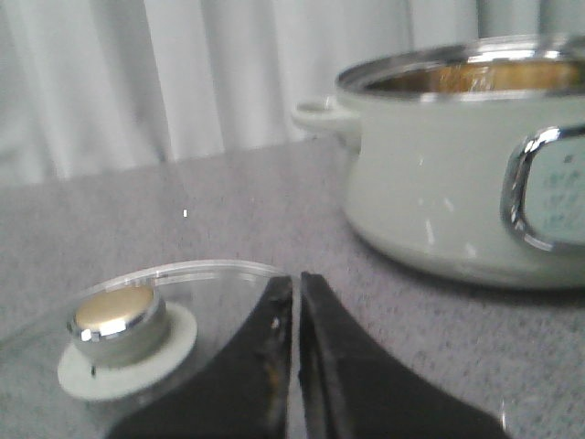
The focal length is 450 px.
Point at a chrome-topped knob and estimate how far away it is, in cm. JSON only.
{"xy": [121, 325], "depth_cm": 22.3}
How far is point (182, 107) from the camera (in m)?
0.66
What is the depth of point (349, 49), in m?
0.64
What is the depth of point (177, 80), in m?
0.64
